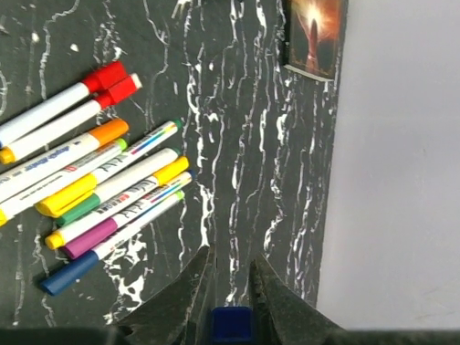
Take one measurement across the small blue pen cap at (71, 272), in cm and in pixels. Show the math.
Real size ≈ 4.1 cm
Edge pixels: (45, 291), (97, 255)
Apparent size = √((97 - 45)² + (291 - 255)²) = 63 px
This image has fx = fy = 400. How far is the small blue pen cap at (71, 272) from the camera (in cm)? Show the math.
Distance from the camera = focal length · real size / apparent size = 400 · 4.1 / 63 = 26.0 cm
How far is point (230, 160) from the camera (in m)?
0.431
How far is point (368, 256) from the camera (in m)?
0.747
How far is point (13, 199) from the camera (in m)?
0.219
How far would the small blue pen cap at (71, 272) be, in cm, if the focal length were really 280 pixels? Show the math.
Distance from the camera = focal length · real size / apparent size = 280 · 4.1 / 63 = 18.2 cm
